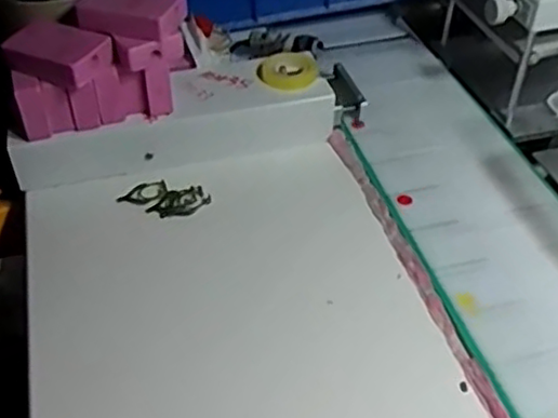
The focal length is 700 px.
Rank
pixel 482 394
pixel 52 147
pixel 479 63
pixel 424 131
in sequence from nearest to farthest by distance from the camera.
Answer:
pixel 482 394 → pixel 52 147 → pixel 424 131 → pixel 479 63

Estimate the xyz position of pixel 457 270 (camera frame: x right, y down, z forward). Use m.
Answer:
(0.116, 0.040, 0.466)

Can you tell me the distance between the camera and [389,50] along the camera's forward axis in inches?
26.13

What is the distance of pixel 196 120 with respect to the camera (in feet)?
1.737

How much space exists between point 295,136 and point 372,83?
104 mm

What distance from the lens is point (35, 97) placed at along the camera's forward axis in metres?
0.481

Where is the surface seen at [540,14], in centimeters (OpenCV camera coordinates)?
(18.7, -14.0, 52.0)

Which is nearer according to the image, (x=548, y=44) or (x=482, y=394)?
(x=482, y=394)

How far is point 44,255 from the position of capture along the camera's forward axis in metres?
0.510

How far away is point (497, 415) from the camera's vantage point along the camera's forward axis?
1.298ft

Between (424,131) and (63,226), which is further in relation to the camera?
(424,131)

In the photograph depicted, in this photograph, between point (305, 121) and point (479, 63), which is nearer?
point (305, 121)

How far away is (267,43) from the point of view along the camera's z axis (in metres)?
0.638

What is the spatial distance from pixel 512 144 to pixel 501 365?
22.0 cm

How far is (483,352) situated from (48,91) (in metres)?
0.335

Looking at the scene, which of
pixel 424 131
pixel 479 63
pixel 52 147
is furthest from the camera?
pixel 479 63

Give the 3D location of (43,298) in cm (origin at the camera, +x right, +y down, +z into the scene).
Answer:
(-17.5, 6.7, 50.5)

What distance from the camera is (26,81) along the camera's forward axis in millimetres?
479

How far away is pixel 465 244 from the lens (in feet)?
1.578

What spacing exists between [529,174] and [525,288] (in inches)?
4.97

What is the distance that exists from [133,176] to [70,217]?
0.197ft

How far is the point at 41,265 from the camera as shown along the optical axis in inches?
19.86

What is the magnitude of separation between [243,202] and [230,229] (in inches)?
0.90
